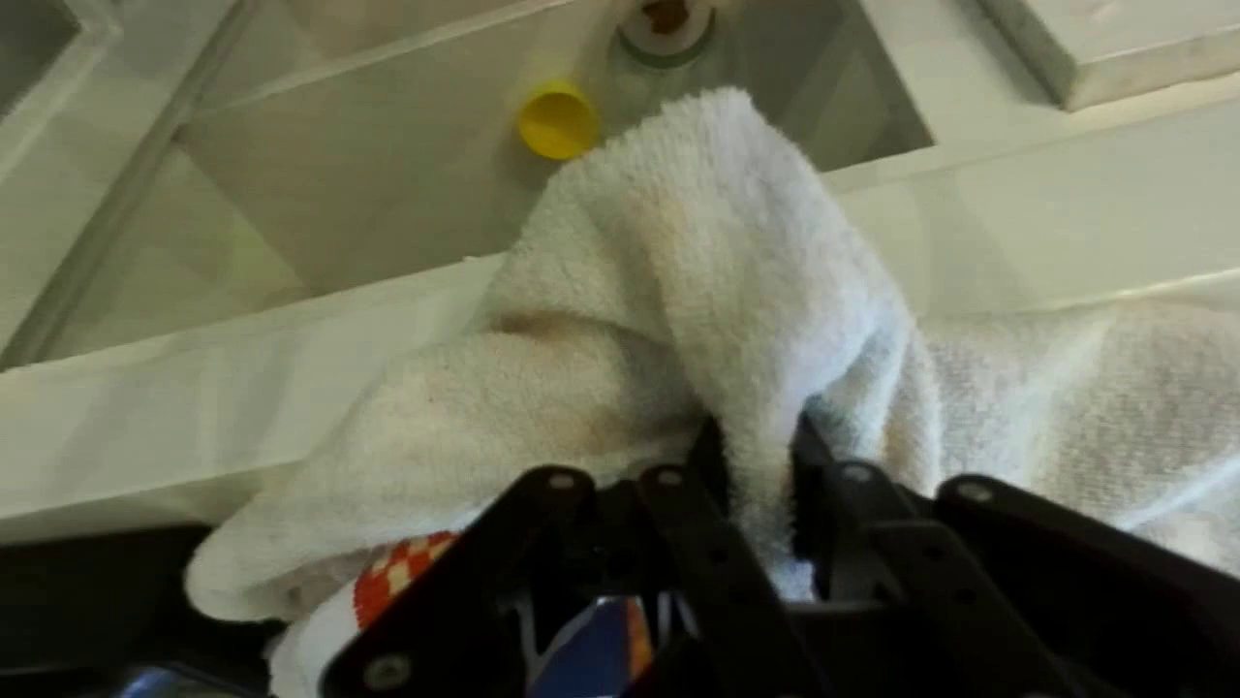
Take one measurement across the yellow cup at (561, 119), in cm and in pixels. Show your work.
Actual size ≈ 5.8 cm
Endpoints: (529, 146), (586, 99)
Size in pixels = √((586 − 529)² + (146 − 99)²) = 74 px
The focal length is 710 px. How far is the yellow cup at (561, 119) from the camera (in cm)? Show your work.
Depth = focal length × actual size / size in pixels = 710 × 5.8 / 74 = 55.6 cm
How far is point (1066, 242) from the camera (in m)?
0.187
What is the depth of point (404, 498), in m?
0.156
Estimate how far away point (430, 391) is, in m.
0.160
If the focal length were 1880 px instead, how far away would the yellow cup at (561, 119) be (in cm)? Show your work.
Depth = focal length × actual size / size in pixels = 1880 × 5.8 / 74 = 147.4 cm
